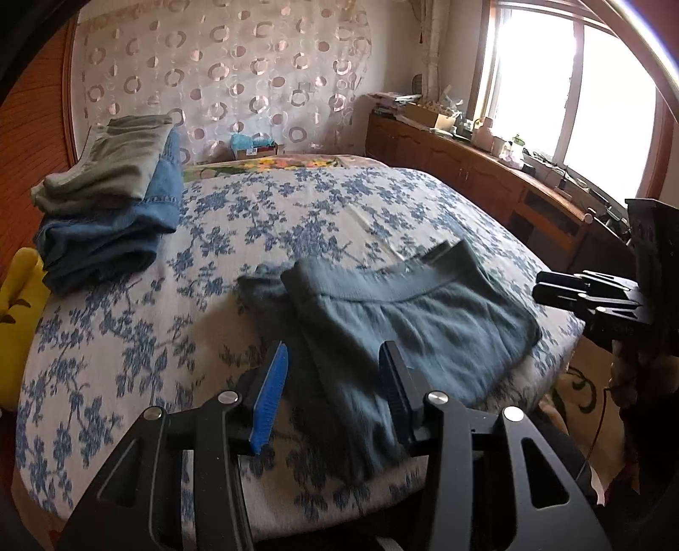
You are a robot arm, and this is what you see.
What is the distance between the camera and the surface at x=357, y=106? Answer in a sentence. The range from the camera to the surface at x=357, y=106 is 190.6 cm.
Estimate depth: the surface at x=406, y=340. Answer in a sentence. The estimated depth of the surface at x=406, y=340 from the camera is 17.3 cm.
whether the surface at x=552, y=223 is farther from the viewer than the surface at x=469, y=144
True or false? False.
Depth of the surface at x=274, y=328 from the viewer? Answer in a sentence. Measured from the camera, the surface at x=274, y=328 is 18.2 cm away.
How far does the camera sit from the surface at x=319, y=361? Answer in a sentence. Measured from the camera, the surface at x=319, y=361 is 14.8 cm away.
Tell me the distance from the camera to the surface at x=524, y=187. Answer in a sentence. The camera is separated from the surface at x=524, y=187 by 104.6 cm.
